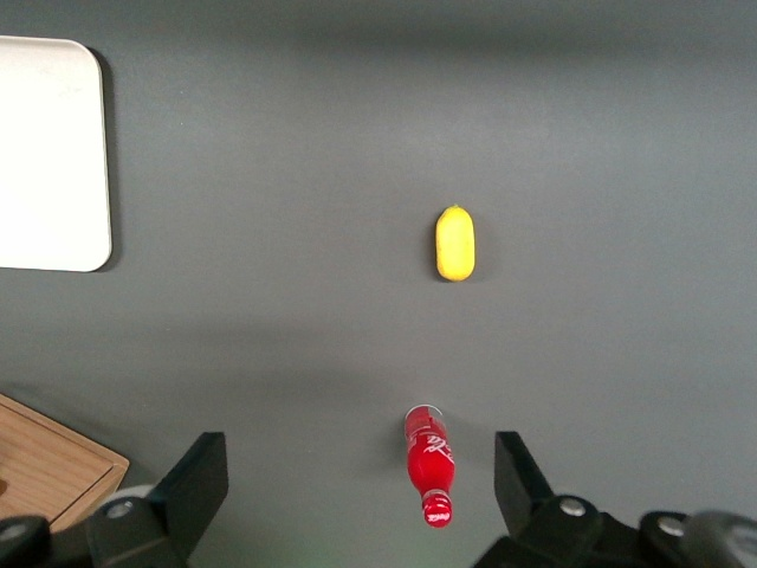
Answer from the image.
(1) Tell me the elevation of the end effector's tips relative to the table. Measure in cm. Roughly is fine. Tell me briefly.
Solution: The tool tip's height over the table is 43 cm.
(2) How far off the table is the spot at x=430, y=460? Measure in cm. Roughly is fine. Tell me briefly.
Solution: Relative to the table, the height of the spot at x=430, y=460 is 12 cm.
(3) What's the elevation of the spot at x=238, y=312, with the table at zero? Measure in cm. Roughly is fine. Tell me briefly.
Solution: The spot at x=238, y=312 is 0 cm above the table.
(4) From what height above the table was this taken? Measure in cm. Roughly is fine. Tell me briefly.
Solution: The lens's height over the table is 57 cm.
